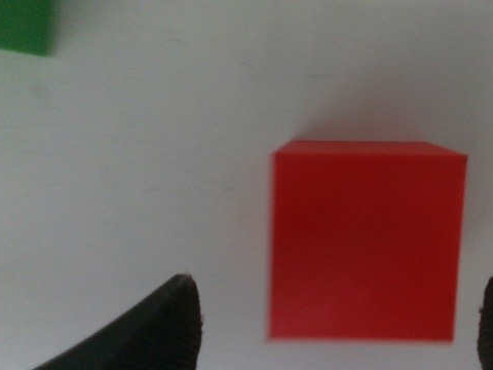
Working up from the photo's lower edge, would the red cube at (368, 195) be met later than the green cube at (21, 19)?
Answer:
no
If this photo were rotated 90 degrees clockwise, would the green cube at (21, 19) end up above or below the red cube at (368, 195)?
Answer:
above
From this camera angle, which side of the green cube at (21, 19) should you search to find the red cube at (368, 195): left or right?
Answer:
right
